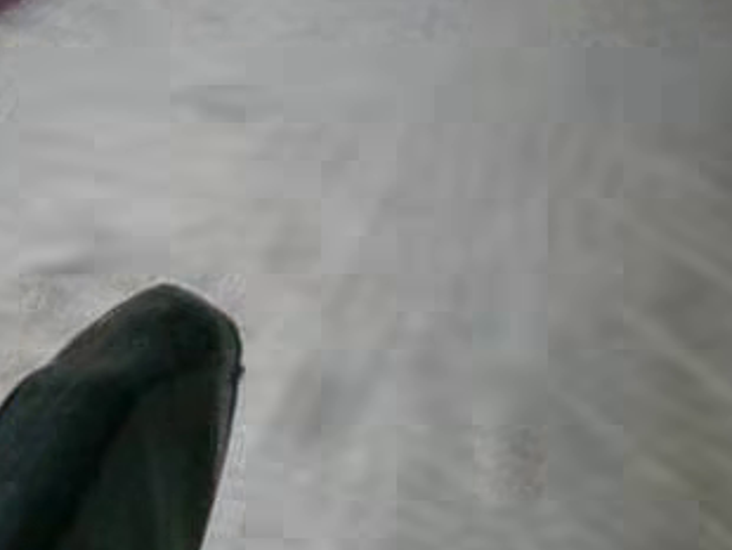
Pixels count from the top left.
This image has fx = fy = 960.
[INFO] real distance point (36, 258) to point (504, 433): 34.4cm
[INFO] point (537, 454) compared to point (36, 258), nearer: point (537, 454)
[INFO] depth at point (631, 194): 64.2cm
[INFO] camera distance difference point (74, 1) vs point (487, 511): 53.4cm
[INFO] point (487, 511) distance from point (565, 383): 9.4cm
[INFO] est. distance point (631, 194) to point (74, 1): 61.7cm
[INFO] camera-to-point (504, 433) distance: 49.2cm
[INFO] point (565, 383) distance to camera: 51.4cm
